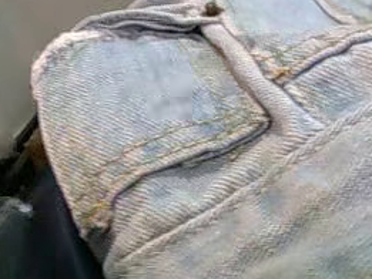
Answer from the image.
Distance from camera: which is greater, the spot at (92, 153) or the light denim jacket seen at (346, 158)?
The spot at (92, 153) is more distant.
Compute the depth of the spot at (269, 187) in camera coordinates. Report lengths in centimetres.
I'd say 11 centimetres.
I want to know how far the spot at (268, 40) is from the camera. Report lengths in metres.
The camera is 0.15 metres from the spot at (268, 40).
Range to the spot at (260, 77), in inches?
5 inches or so.
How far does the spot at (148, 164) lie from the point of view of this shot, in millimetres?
It's 127 millimetres away.
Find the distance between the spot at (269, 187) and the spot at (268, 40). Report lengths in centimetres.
Just about 5 centimetres.
